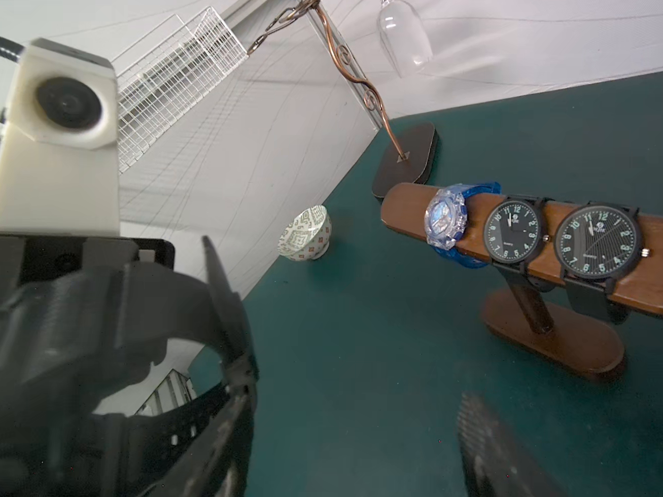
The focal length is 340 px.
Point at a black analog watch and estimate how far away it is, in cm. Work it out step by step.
Location: (600, 250)
Endpoints: (579, 311), (614, 204)
Size in the image = sqrt((614 - 579)^2 + (311 - 204)^2) = 113 px
Physical size ≈ 5.8 cm
Distance = focal length * physical size / size in the image = 340 * 5.8 / 113 = 17.5 cm
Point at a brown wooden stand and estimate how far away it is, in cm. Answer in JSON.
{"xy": [567, 336], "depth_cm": 29.9}
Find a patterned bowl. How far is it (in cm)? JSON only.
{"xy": [300, 252], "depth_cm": 60.5}
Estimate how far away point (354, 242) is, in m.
0.621
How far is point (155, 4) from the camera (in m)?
0.606
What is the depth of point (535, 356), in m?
0.318
